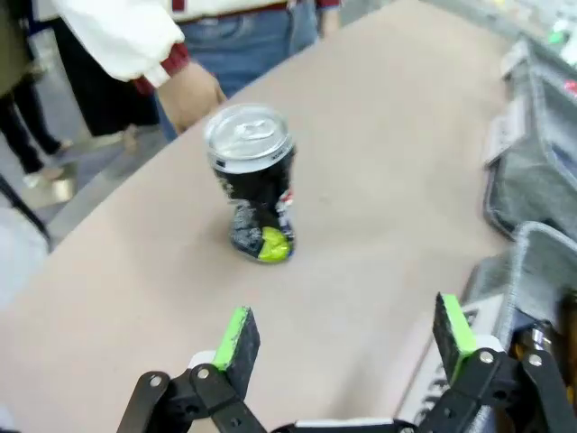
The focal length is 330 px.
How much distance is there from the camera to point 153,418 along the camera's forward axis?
0.076m

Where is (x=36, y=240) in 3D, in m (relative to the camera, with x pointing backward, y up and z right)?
(-1.095, -0.080, -1.077)

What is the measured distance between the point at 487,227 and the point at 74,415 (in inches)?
17.56

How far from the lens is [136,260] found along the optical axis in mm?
278

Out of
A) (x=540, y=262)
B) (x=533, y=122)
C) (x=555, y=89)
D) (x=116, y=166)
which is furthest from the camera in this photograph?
(x=116, y=166)

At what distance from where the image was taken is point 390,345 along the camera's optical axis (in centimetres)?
24.7

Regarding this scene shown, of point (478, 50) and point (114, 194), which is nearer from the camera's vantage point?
point (114, 194)

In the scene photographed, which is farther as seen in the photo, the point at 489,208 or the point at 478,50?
the point at 478,50

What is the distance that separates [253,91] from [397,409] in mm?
405

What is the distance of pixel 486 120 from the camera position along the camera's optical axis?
42.8 cm

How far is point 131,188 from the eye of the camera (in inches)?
12.71

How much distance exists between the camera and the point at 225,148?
0.612ft

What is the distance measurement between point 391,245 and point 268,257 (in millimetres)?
119

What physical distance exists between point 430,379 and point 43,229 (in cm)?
157.2

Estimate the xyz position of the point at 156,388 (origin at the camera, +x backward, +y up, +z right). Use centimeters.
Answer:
(-8.4, -5.0, -4.0)

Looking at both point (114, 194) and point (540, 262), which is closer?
point (540, 262)

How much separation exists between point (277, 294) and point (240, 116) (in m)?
0.146

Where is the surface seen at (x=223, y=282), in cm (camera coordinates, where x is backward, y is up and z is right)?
(-27.2, -5.2, -5.7)

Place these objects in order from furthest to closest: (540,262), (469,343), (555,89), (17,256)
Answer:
1. (17,256)
2. (555,89)
3. (540,262)
4. (469,343)

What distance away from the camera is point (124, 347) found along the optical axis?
0.234m

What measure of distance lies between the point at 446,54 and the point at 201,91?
0.475 m

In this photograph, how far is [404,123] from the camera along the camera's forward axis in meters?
0.401

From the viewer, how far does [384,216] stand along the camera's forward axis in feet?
1.041
